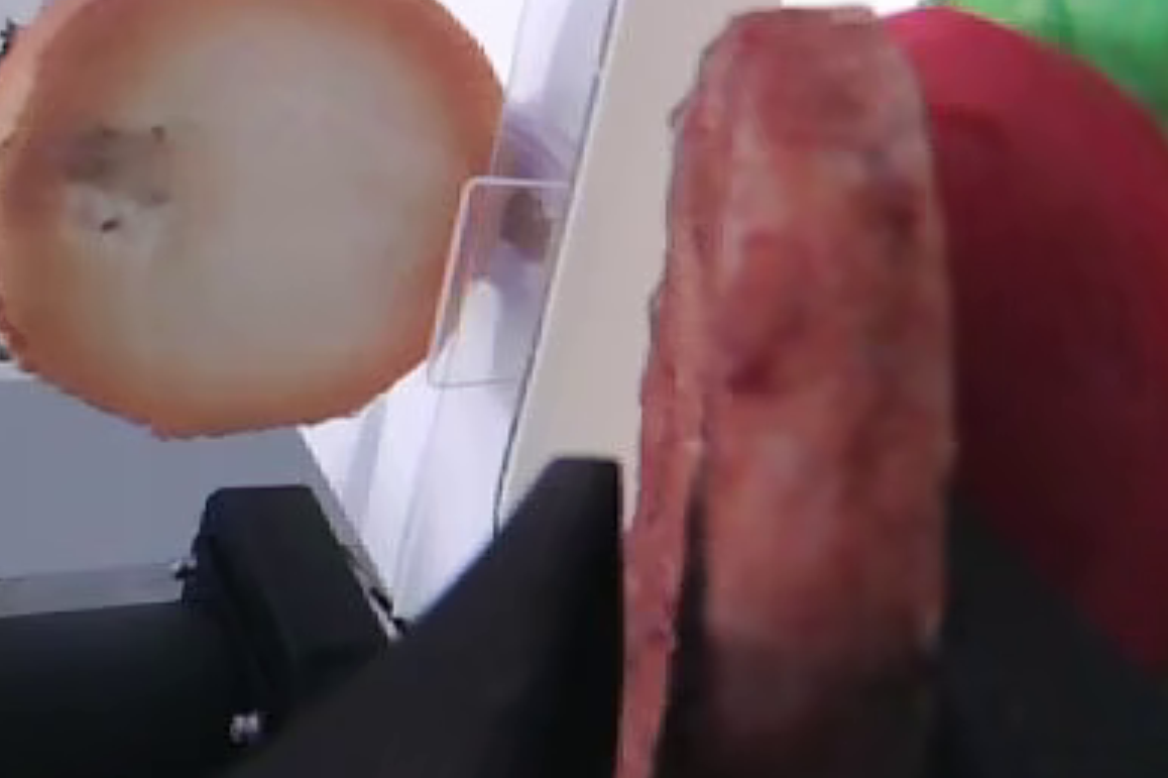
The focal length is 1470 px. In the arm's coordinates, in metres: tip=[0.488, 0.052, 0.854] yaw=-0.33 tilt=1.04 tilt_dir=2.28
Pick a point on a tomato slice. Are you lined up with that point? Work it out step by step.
Tomato slice: at (1105, 310)
Going straight down, the gripper lands at: (1027, 529)
Offset right in the image: about 0.010 m
Offset up in the image: about 0.021 m
Image right, in the arm's axes = (cos(yaw), sin(yaw)) = (cos(-0.33), sin(-0.33)) = (0.946, -0.324)
Image up, in the arm's axes = (-sin(yaw), cos(yaw)) = (0.324, 0.946)
Move = offset right * image right + offset up * image up = 0.010 * (0.946, -0.324) + 0.021 * (0.324, 0.946) = (0.016, 0.017) m
Target = tip + move = (0.488, 0.052) + (0.016, 0.017) = (0.504, 0.069) m
Length of the move = sqrt(0.016^2 + 0.017^2) = 0.023 m
Lined up (within 0.02 m)? 0.023 >= 0.02, so no
